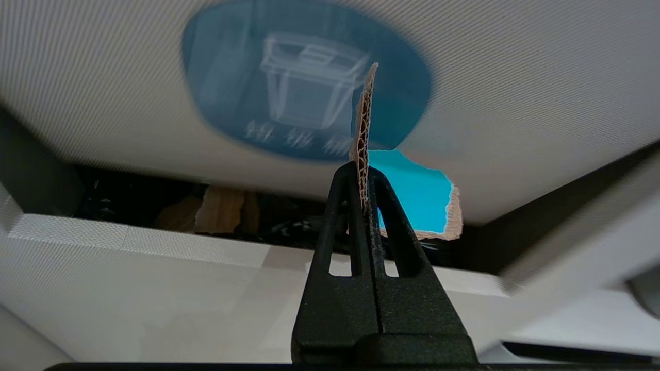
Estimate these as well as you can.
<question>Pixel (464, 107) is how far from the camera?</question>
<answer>11.9 cm</answer>
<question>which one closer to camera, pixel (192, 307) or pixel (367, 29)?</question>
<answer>pixel (367, 29)</answer>
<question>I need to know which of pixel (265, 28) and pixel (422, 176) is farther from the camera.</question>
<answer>pixel (422, 176)</answer>
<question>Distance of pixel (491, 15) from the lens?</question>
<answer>9.1 cm</answer>
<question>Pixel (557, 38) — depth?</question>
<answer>9.7 cm</answer>
